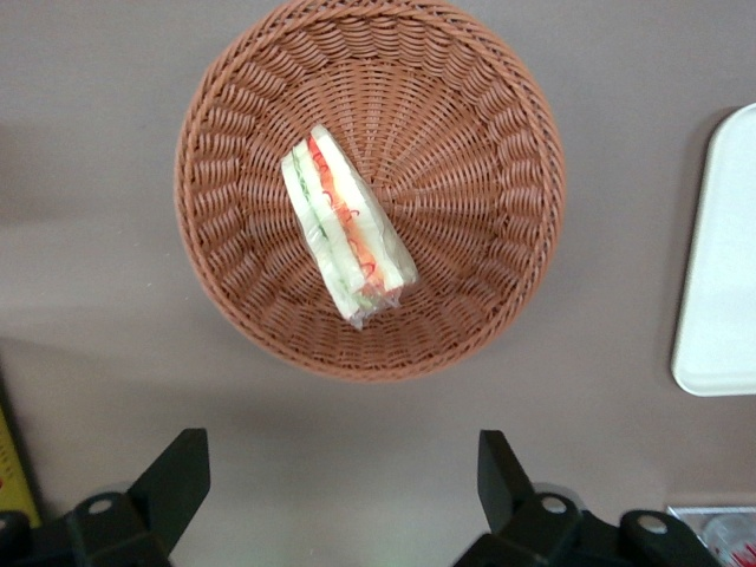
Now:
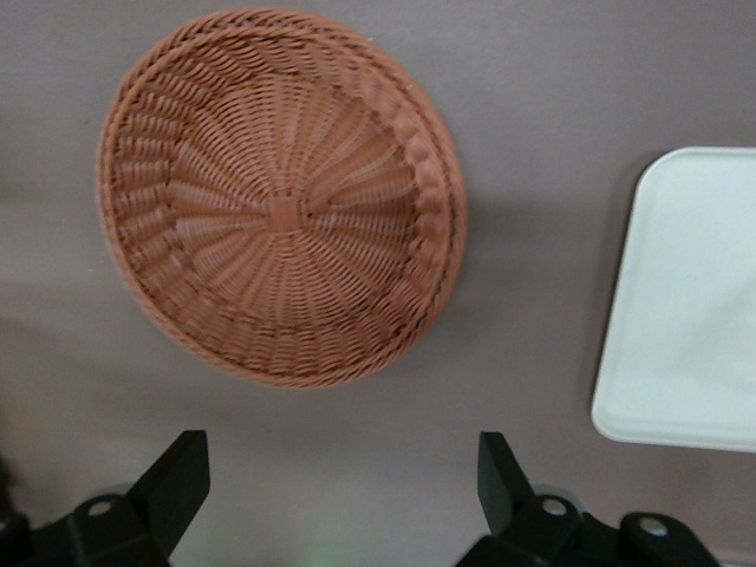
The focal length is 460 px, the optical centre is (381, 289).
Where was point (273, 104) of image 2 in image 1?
[352, 90]
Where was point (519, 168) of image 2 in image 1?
[595, 136]
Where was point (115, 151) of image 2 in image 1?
[195, 149]
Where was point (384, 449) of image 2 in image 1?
[467, 437]
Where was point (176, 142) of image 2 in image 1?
[248, 138]
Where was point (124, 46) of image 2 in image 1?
[187, 43]
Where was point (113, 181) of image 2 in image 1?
[193, 181]
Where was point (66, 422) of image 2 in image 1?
[123, 453]
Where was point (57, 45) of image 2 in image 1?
[113, 48]
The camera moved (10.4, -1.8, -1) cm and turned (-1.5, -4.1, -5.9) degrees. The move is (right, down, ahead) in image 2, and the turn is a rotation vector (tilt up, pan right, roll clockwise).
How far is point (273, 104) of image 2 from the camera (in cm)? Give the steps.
In image 1: (352, 90)
Lens distortion: small
With the camera's turn undone = (352, 90) rotated by (1.5, 4.1, 5.9) degrees = (406, 75)
Parallax in x = 406 - 273 = 133 px
Pixels from centre = 406 - 381 = 25 px
Depth = (focal length · move right - pixels from centre · move ahead) / parallax = (460 · 10.4 - 25 · (-1)) / 133 = (4784 - (-25)) / 133 = 4809 / 133 = 36.2 cm
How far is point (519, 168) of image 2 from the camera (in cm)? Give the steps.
In image 1: (595, 136)
Lens distortion: small
With the camera's turn undone = (595, 136) rotated by (1.5, 4.1, 5.9) degrees = (655, 142)
Parallax in x = 655 - 519 = 136 px
Pixels from centre = 655 - 381 = 274 px
Depth = (focal length · move right - pixels from centre · move ahead) / parallax = (460 · 10.4 - 274 · (-1)) / 136 = (4784 - (-274)) / 136 = 5058 / 136 = 37.2 cm
